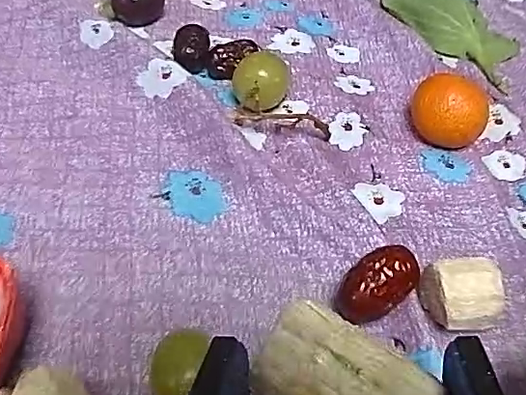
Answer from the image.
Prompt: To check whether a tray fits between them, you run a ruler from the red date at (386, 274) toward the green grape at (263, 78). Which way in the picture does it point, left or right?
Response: left

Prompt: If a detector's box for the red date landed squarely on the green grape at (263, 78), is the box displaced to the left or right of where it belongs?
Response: left

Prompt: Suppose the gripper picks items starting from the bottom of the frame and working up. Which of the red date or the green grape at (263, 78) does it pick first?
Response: the red date

